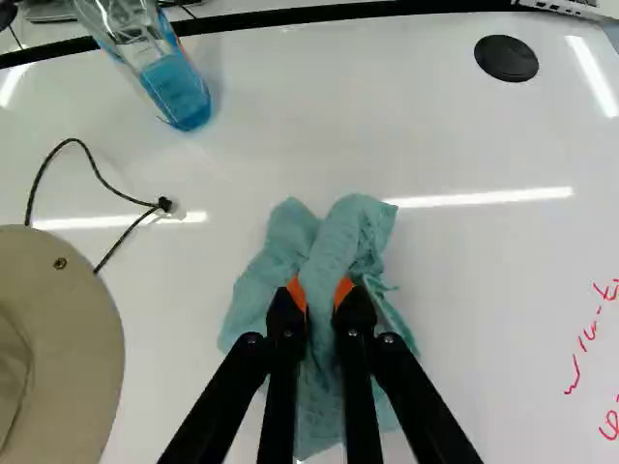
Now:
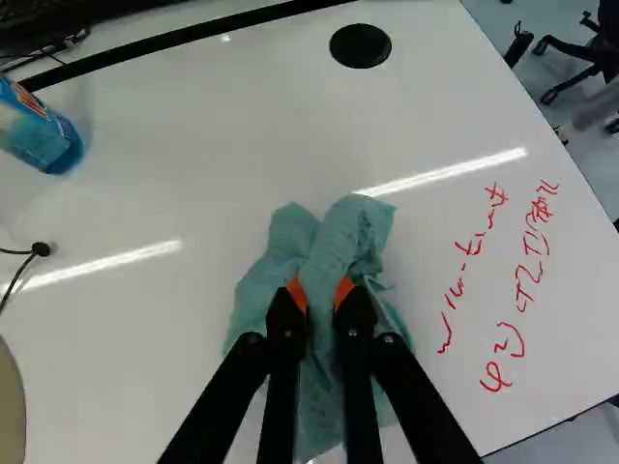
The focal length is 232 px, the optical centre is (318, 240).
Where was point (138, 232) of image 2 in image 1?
[264, 206]
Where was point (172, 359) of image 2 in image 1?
hidden
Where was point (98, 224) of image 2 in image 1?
[222, 190]
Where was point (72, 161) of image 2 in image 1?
[199, 121]
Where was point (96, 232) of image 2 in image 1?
[220, 197]
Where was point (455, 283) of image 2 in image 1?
[585, 327]
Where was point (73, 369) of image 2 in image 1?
[184, 332]
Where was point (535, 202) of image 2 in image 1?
out of view
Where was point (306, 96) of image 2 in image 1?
[446, 99]
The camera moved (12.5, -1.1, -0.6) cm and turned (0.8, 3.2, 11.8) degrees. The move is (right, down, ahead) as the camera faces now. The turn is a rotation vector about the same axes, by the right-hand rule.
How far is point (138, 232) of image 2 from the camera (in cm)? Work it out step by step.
In image 1: (264, 206)
Lens distortion: small
Without the rotation = (264, 206) rotated by (-0.8, -3.2, -11.8) degrees = (245, 222)
Shift in x = 245 - 138 = 107 px
Pixels from centre = 245 - 318 = -73 px
Depth = (focal length · move right - pixels from centre · move ahead) / shift = (232 · 12.5 - (-73) · (-0.6)) / 107 = (2900 - 43.8) / 107 = 2856.2 / 107 = 26.7 cm
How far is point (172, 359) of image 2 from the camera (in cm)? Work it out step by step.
In image 1: hidden, so can't triangulate
Depth ≈ 22.8 cm
